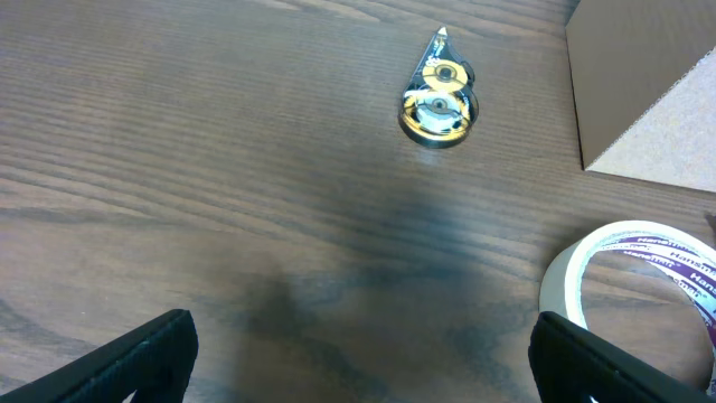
### To grab the white tape roll, do I steer left or right?
right

### Estimate the distance from the camera to the white tape roll. Round it.
about 7 in

